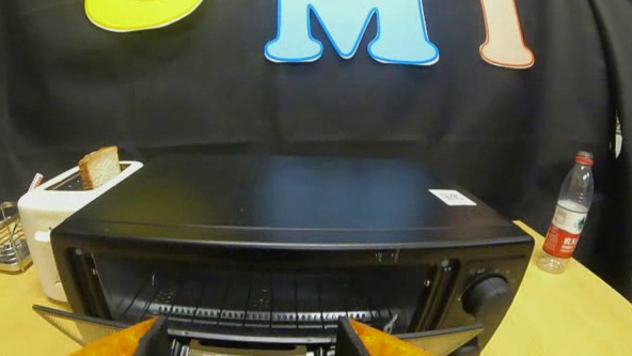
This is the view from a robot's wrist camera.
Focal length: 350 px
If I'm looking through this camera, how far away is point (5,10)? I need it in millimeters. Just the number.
510
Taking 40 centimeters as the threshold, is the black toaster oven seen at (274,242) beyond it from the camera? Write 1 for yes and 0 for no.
0
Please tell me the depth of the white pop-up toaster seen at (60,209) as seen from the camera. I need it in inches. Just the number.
11.7
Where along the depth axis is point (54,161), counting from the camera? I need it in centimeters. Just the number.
62.6
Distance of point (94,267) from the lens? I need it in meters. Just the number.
0.198
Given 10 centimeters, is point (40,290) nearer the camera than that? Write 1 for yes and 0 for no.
0
